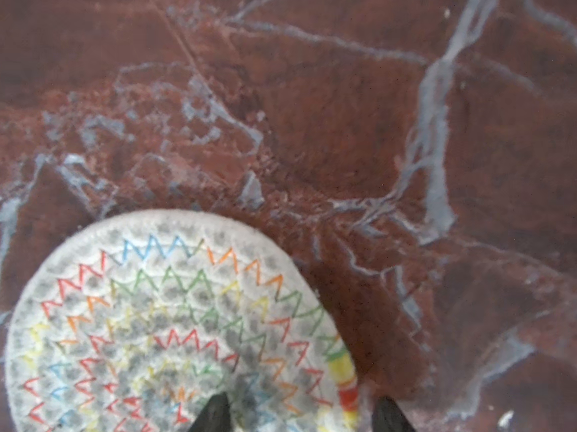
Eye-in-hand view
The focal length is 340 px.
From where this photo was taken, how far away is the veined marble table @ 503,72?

8.0 centimetres

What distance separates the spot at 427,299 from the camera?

9.2 centimetres

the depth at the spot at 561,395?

9.3 centimetres

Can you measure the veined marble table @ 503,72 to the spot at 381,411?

8.3 centimetres

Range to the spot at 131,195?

9.6 centimetres

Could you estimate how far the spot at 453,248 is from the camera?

8.9 centimetres

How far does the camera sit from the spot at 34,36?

9.1 centimetres

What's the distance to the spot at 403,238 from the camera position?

9.0 centimetres

